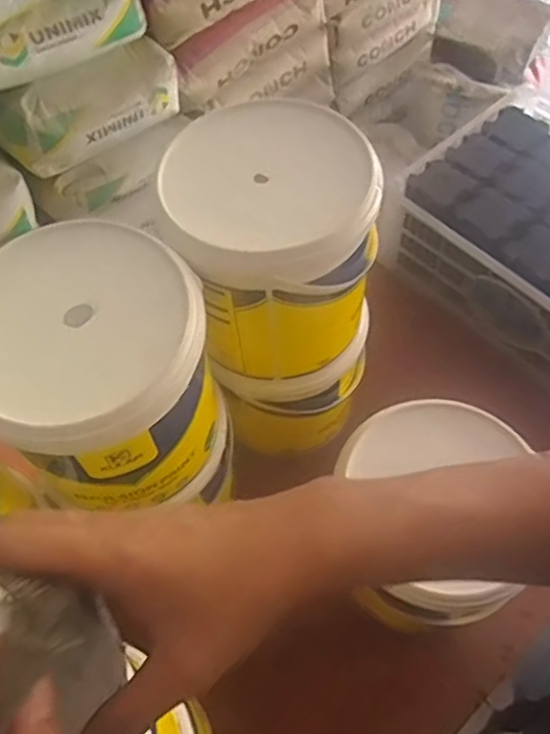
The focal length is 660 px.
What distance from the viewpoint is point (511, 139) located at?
871 mm

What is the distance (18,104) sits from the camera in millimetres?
1060

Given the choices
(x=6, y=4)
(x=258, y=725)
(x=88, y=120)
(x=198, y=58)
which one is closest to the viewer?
(x=258, y=725)

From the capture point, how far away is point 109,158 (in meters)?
1.227

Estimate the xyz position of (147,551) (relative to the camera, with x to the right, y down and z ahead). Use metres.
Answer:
(-0.052, 0.076, 0.270)

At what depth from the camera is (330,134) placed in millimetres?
539

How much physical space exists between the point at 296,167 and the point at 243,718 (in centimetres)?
59.1

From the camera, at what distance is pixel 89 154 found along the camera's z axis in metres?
1.152

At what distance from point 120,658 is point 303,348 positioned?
13.73 inches

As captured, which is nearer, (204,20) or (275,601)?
(275,601)

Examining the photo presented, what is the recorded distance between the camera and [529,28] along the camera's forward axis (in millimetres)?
1434

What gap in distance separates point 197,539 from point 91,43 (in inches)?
41.75

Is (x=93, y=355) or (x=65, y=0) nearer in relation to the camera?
(x=93, y=355)

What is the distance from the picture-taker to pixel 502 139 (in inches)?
34.37

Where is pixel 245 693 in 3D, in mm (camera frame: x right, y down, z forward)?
(-34, 366, 748)

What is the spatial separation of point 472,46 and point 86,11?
81.4cm

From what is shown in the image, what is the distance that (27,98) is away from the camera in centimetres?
106.0

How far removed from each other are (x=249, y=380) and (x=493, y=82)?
3.702ft

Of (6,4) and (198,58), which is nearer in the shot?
(6,4)

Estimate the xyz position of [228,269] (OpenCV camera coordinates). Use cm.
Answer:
(-3.6, -7.5, 50.4)

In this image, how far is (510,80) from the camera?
4.659ft

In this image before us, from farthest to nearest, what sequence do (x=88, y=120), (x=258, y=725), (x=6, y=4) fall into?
1. (x=88, y=120)
2. (x=6, y=4)
3. (x=258, y=725)

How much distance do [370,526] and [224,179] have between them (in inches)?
13.14
